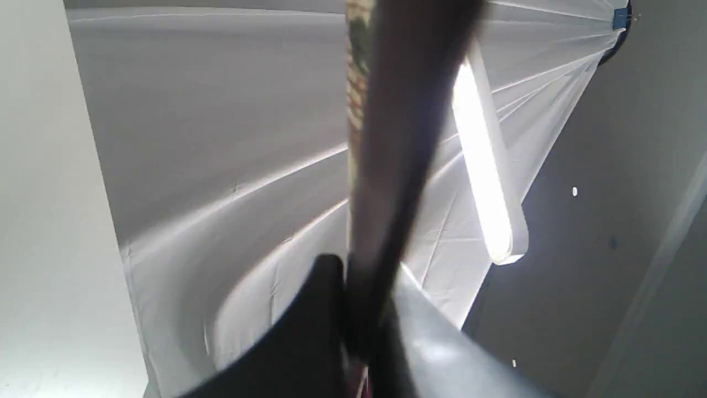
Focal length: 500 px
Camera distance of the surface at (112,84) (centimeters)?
The surface at (112,84) sits about 100.5 centimeters away.
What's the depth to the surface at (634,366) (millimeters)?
Close to 3431 millimeters.
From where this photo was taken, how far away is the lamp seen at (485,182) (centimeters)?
Close to 28.2 centimeters.
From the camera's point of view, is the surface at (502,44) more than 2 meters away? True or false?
False.
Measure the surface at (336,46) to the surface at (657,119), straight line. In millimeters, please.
About 2515 millimeters, straight-line.
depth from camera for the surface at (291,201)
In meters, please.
Its depth is about 1.303 meters.
